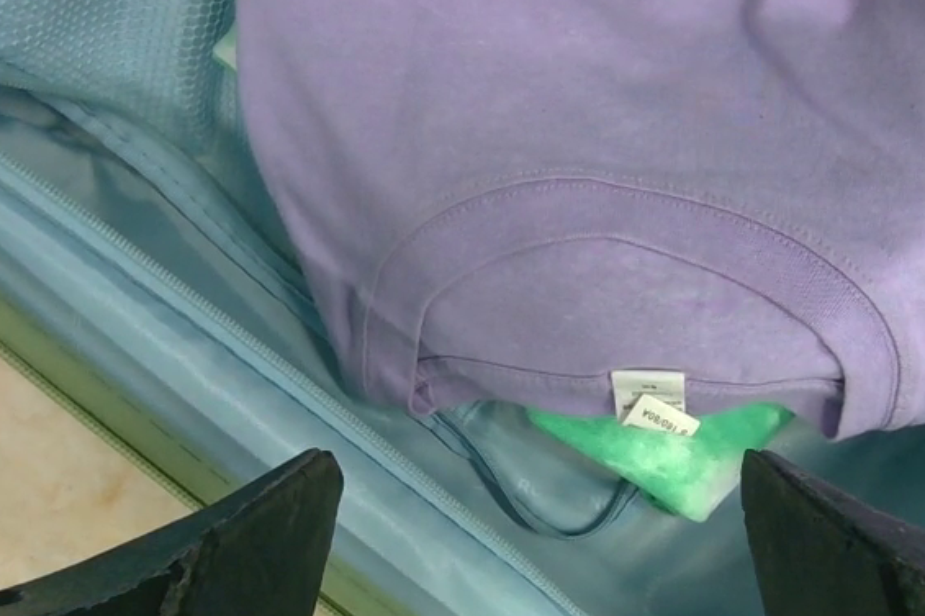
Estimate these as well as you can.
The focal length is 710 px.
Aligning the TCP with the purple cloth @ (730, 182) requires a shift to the right.
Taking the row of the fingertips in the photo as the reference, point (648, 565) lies below it.
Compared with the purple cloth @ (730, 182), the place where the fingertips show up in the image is lower.
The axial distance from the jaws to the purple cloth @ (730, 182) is 4.5 inches.
